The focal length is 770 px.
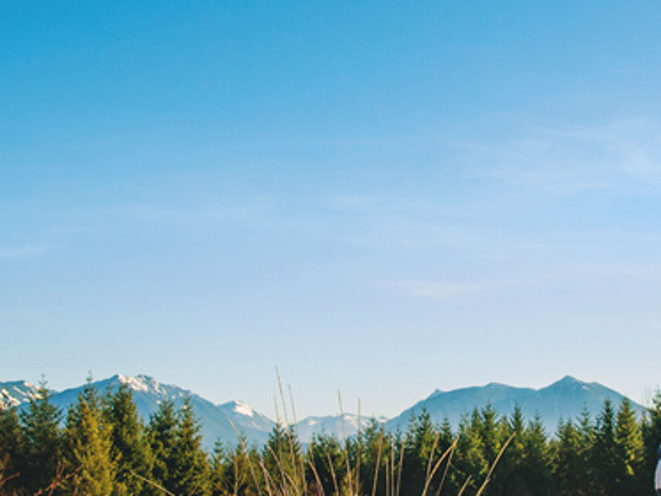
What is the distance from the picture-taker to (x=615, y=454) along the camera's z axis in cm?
3876

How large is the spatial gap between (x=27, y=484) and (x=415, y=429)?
20193 mm

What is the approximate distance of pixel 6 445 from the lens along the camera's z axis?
3826cm

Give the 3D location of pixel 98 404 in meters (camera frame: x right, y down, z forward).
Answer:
(-9.09, 6.40, 32.77)

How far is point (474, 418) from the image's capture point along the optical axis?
148 ft

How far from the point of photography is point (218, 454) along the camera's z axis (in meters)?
37.6

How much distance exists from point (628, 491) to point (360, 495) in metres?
37.9

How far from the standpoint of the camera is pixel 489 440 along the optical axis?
42.3 m

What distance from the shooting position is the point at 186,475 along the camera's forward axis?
36057 millimetres

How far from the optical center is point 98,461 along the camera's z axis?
28.7m

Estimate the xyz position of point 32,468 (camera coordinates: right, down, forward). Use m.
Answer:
(-13.46, 10.33, 38.05)

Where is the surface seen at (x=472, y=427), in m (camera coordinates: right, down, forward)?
(8.12, 10.29, 42.78)

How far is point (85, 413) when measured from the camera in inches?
1146

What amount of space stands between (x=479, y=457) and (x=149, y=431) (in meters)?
16.2

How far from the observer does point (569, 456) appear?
42.5 m
